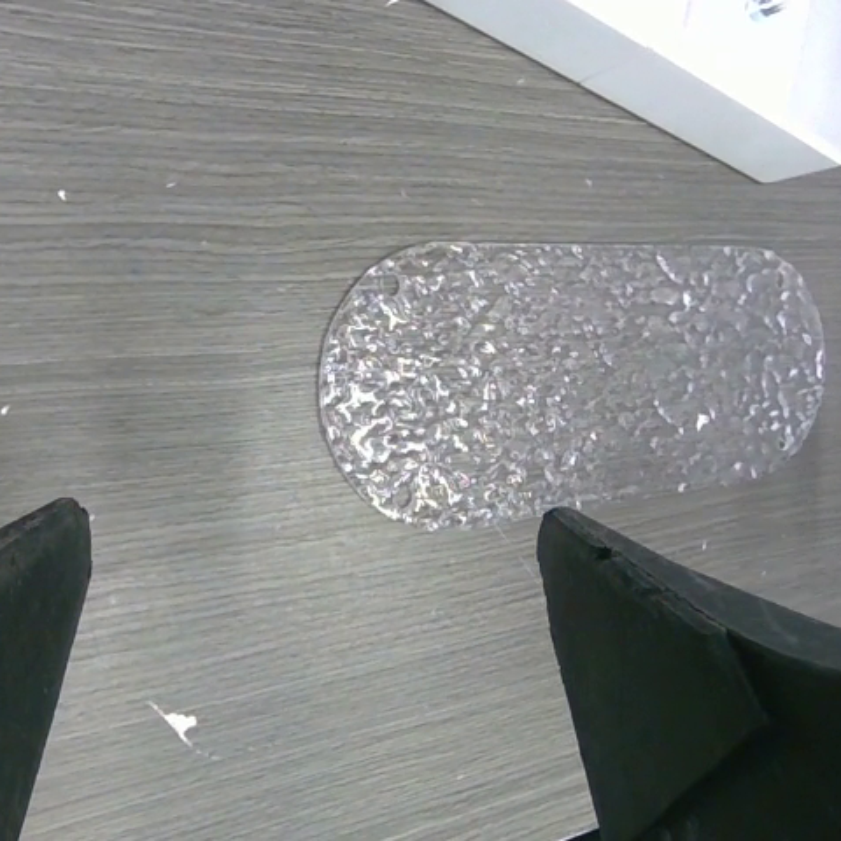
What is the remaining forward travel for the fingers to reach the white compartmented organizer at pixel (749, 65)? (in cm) Approx. 29.1 centimeters
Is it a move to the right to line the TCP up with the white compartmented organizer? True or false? True
